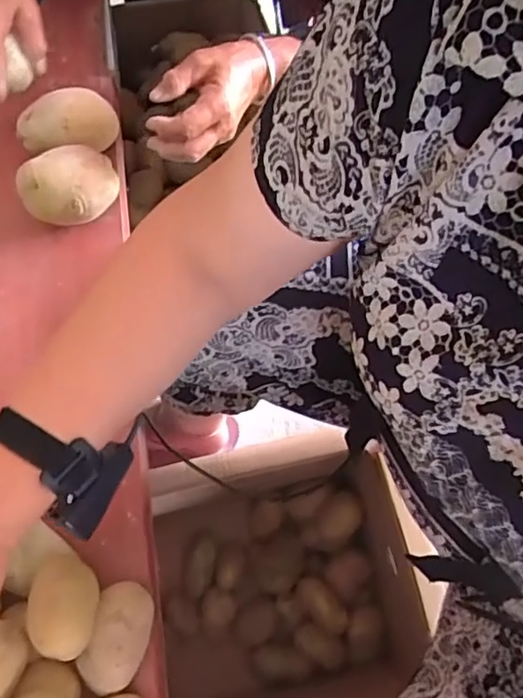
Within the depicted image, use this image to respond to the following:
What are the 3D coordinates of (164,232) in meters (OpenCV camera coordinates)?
(-0.063, -0.075, 0.393)

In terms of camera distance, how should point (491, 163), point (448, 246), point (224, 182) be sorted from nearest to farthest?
point (491, 163)
point (448, 246)
point (224, 182)

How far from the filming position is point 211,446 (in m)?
0.905

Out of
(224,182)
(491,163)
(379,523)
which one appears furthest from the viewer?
(379,523)

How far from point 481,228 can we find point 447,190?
0.023 metres

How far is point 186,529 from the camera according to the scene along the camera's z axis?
0.886 m

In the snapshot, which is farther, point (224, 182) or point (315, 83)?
point (224, 182)

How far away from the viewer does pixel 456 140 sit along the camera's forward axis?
25.1 centimetres

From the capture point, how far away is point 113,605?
475 millimetres

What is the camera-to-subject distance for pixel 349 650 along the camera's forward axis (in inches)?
30.95

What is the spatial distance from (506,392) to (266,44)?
0.423m

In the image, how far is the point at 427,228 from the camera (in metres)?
0.278

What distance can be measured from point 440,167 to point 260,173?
0.101 m

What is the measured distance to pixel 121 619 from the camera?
1.531 feet

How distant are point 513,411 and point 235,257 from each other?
193 mm

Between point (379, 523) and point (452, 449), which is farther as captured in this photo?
point (379, 523)

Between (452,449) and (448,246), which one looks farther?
(452,449)

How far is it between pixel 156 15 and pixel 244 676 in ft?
3.180

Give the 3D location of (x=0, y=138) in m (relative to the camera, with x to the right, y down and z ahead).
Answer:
(-0.274, -0.221, 0.641)

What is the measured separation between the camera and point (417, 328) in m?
0.319

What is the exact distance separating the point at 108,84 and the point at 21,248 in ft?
0.713

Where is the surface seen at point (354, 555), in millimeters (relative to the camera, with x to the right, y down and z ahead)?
(127, 283, 825)

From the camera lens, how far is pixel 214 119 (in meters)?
0.539
